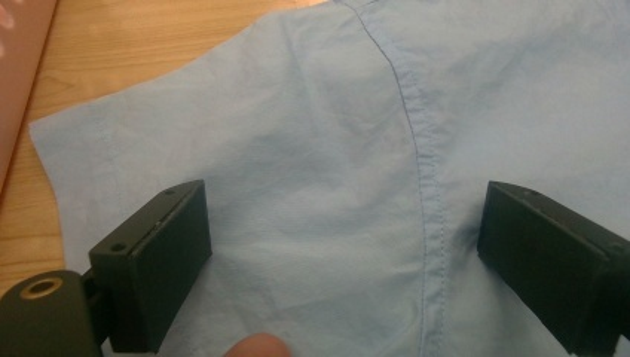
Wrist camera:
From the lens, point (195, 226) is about 0.082 meters away.
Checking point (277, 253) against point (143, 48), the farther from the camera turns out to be point (143, 48).
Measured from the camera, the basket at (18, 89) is 0.119 meters away.
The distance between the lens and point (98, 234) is 0.102 meters.
